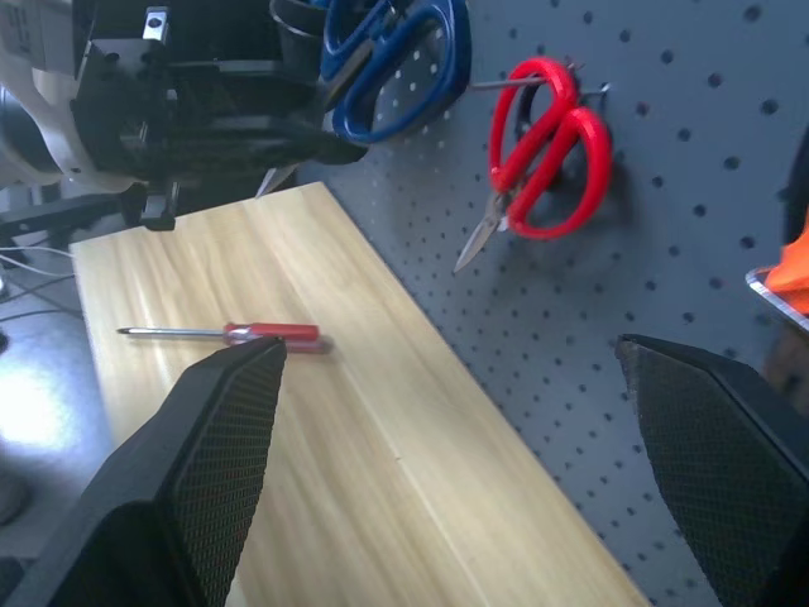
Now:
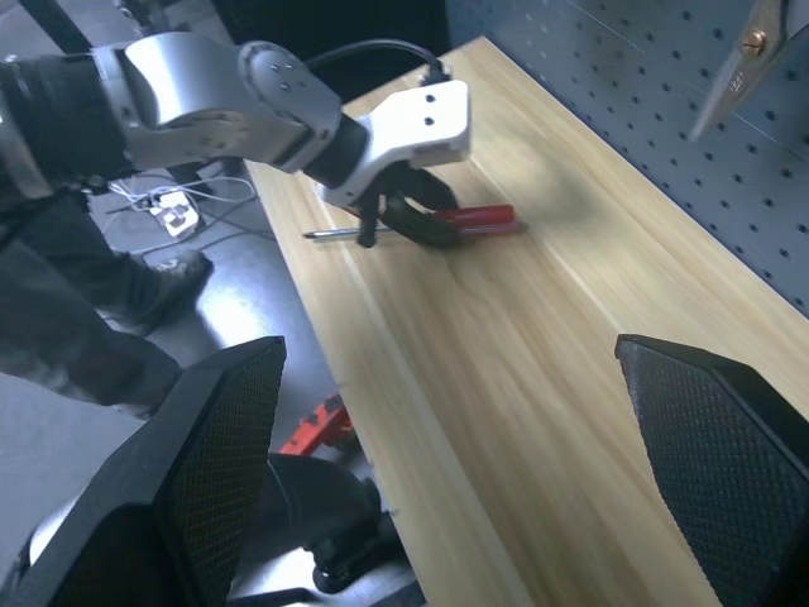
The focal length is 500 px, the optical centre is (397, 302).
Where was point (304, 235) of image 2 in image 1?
[118, 330]
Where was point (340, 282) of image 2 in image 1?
[147, 382]
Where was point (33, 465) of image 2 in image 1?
out of view
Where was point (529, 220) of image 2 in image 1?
[331, 342]
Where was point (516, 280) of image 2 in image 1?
[312, 393]
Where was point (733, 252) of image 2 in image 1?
[481, 387]
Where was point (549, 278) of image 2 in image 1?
[340, 395]
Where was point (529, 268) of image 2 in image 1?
[324, 384]
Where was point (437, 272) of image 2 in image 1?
hidden
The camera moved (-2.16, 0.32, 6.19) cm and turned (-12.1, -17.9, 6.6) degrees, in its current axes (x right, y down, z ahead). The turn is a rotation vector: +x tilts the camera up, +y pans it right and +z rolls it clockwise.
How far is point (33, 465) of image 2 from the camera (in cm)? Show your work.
Match in image 1: out of view, so can't triangulate
Depth ≈ 115.7 cm
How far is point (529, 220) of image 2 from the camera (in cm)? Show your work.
Match in image 1: (331, 342)
Lens distortion: small
Without the rotation = (331, 342) rotated by (12.1, 17.9, -6.6) degrees = (488, 233)
Parallax in x = 488 - 529 = -41 px
Pixels from centre = 488 - 397 = 91 px
Depth = (focal length × move right - pixels from centre × move ahead) / parallax = (500 × (-2.16) - 91 × 6.19) / (-41) = (-1080 - 563.29) / (-41) = -1643.29 / (-41) = 40.1 cm
